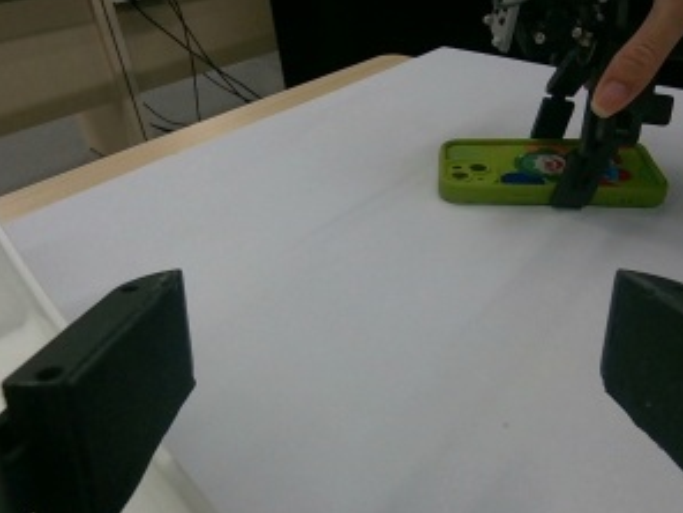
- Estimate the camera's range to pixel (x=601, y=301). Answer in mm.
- It's 261 mm away.
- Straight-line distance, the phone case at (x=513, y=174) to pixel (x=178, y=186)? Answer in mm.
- 253 mm or so.
